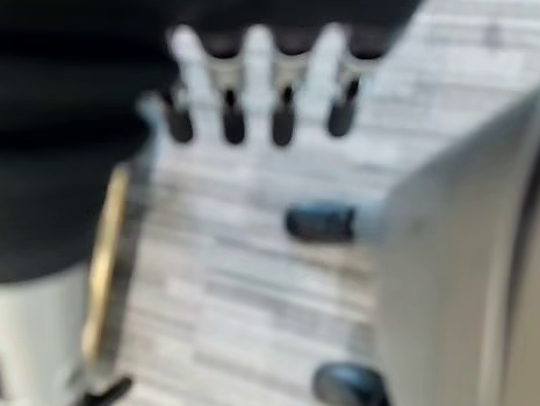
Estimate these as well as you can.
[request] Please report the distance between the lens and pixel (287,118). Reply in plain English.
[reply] Pixel (287,118) appears at a camera distance of 0.148 meters.
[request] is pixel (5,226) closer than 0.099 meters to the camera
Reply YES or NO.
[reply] YES
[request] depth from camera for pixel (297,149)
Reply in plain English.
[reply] Pixel (297,149) appears at a camera distance of 0.583 meters.
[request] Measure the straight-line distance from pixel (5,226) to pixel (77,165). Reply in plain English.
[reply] The distance from pixel (5,226) to pixel (77,165) is 0.021 meters.
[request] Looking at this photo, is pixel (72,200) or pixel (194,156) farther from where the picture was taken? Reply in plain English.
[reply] Of pixel (72,200) and pixel (194,156), the one farther from the camera is pixel (194,156).
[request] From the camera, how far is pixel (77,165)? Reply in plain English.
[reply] From the lens, pixel (77,165) is about 0.069 meters away.
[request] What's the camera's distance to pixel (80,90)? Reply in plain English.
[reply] The camera's distance to pixel (80,90) comes out to 0.060 meters.
